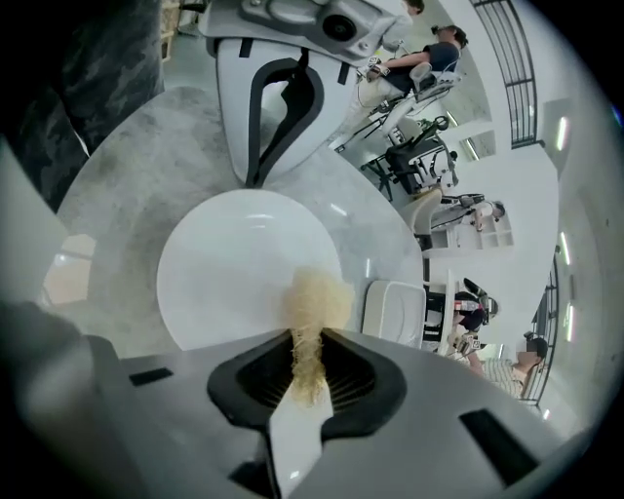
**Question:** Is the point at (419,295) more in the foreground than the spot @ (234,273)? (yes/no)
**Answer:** No

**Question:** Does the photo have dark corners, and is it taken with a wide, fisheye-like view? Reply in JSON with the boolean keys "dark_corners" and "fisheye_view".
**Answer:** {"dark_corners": true, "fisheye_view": true}

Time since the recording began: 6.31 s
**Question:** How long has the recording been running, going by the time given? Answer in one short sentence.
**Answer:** The recording has been running for 6.31 s.

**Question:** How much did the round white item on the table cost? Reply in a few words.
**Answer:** Can't tell from the photo.

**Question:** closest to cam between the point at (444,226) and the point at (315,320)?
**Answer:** The point at (315,320)

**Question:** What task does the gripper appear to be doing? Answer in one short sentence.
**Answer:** It seems to be handling a pale, bristly, sponge-like item over a round white surface, perhaps to clean it.

